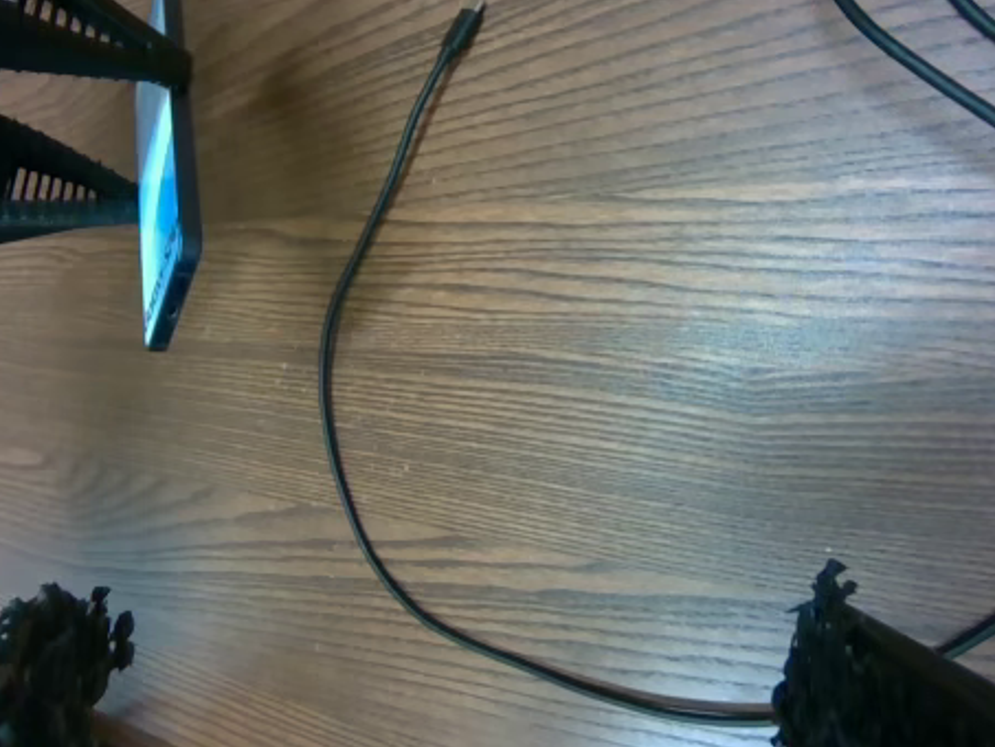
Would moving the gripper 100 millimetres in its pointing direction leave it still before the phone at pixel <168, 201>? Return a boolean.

true

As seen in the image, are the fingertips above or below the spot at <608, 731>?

above

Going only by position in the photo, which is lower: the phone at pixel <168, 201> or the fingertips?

the fingertips

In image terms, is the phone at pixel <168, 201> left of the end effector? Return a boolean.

true

